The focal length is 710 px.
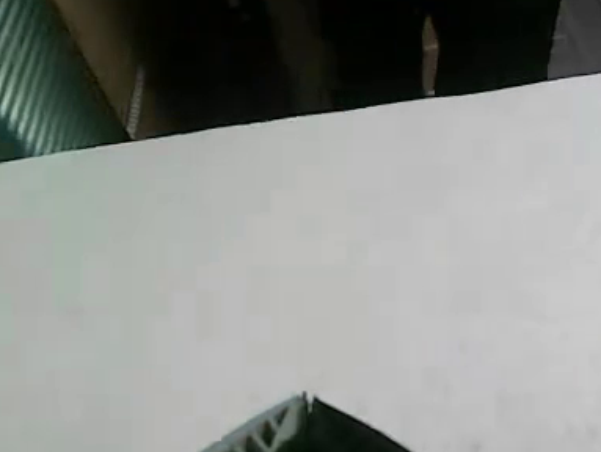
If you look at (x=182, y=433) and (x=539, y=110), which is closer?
(x=182, y=433)

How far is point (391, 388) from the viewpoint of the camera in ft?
1.29

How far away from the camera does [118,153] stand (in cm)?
56.5

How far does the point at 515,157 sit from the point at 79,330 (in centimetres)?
31.4

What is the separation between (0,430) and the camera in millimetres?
424

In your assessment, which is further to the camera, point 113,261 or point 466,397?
point 113,261

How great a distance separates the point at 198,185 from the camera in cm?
52.7

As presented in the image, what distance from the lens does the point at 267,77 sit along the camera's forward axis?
6.130ft

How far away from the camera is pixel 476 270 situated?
1.424 ft

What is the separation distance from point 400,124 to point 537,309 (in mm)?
186

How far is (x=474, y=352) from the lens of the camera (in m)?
0.40

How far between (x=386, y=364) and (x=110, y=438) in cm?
16.3

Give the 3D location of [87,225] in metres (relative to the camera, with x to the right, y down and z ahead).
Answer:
(-0.153, 0.000, 0.522)

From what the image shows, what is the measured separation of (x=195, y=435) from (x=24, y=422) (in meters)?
0.11

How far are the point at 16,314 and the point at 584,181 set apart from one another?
387 millimetres

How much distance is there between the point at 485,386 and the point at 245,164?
24.7 centimetres

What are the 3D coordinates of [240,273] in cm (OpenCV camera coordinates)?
(-3.9, 3.2, 46.7)

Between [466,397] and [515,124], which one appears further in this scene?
[515,124]

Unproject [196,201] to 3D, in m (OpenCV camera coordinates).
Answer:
(-0.074, -0.017, 0.517)

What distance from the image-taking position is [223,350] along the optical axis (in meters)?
0.43

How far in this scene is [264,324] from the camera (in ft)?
1.44
